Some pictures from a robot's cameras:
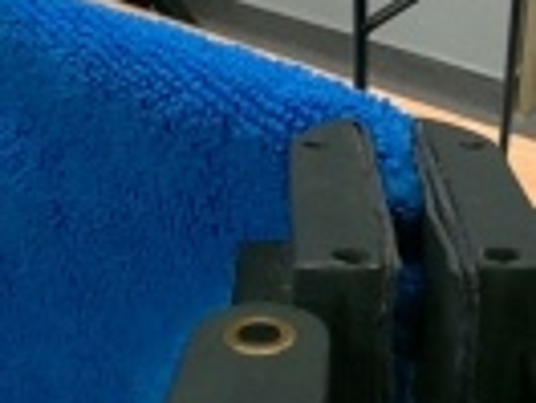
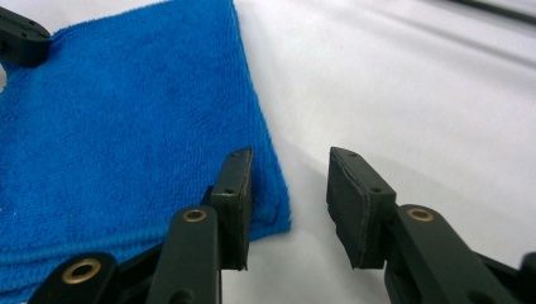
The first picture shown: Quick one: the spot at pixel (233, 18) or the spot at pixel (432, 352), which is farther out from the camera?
The spot at pixel (233, 18)

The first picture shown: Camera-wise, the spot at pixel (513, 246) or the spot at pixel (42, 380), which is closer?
The spot at pixel (513, 246)

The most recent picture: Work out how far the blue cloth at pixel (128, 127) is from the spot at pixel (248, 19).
10.0 centimetres

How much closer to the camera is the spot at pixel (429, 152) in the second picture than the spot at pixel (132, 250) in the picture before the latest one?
3.3 centimetres

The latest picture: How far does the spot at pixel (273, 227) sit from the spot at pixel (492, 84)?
12.4 centimetres

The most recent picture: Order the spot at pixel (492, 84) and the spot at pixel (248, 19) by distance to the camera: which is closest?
The spot at pixel (492, 84)

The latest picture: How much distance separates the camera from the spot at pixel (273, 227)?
10.6 centimetres

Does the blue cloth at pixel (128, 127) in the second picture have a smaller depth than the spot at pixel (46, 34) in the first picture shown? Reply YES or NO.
YES

